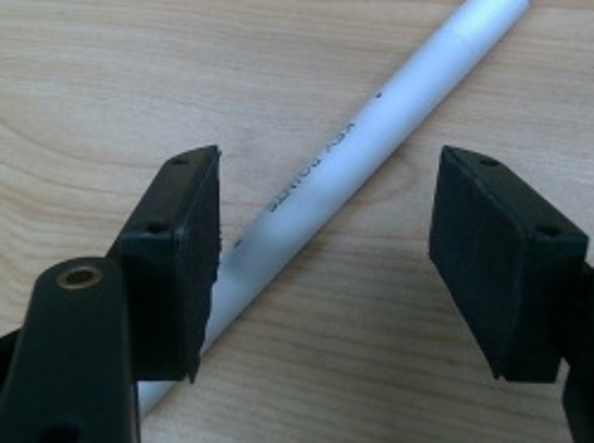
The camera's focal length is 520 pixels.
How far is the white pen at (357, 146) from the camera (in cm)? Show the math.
Actual size ≈ 1.2 cm
Opposite edges: (342, 132), (378, 166)
Size in the image = sqrt((378 - 342)^2 + (166 - 132)^2) = 50 px
Depth = focal length * actual size / size in the image = 520 * 1.2 / 50 = 12.5 cm
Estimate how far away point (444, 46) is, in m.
0.123
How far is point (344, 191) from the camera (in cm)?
11.9
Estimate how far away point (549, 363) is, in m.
0.074
